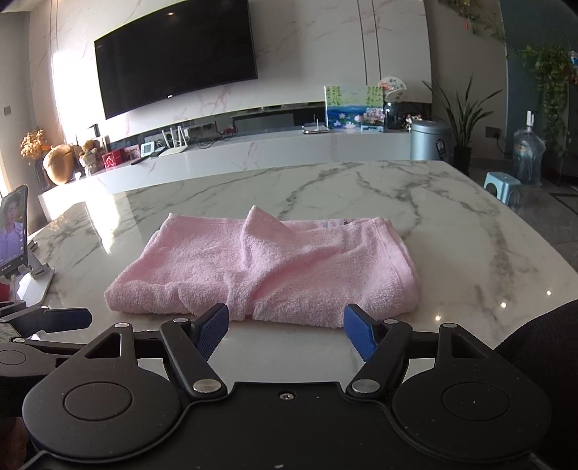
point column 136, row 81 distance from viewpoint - 53in
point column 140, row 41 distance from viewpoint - 47in
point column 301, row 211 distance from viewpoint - 16in
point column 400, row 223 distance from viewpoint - 13in
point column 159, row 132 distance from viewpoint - 67in
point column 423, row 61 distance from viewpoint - 53in
